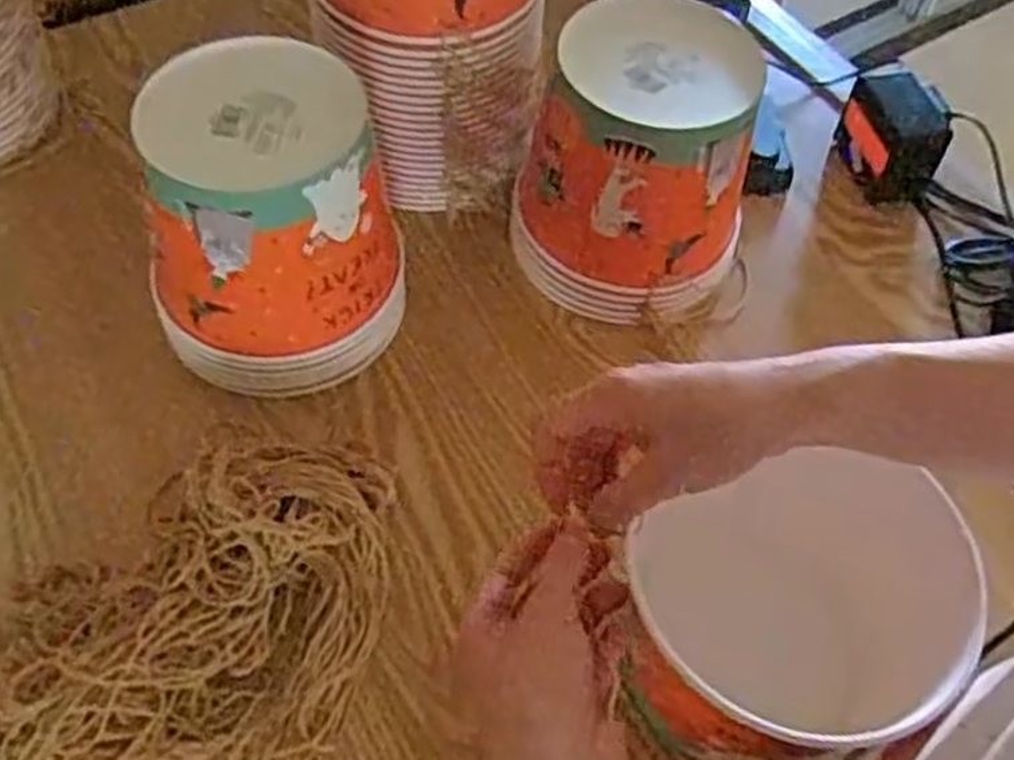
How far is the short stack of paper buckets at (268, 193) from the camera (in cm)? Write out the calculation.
Edges: (268, 35), (268, 396)
True size ~ 22.7 cm
Apparent size = 396 - 35 = 361 px
Focal length ~ 990 px
Distance from the camera = focal length * true size / apparent size = 990 * 22.7 / 361 = 62.3 cm
